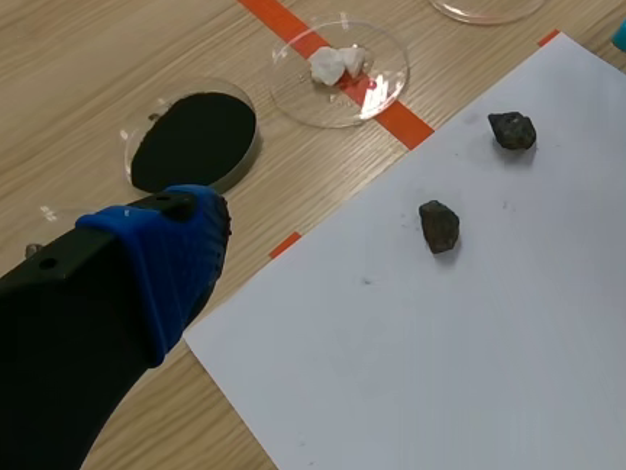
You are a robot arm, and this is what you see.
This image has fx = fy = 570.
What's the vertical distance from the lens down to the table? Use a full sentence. The lens's height over the table is 28.2cm.
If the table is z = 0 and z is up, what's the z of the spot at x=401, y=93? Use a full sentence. Relative to the table, the height of the spot at x=401, y=93 is 0.0cm.
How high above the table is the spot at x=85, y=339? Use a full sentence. Relative to the table, the height of the spot at x=85, y=339 is 20.7cm.
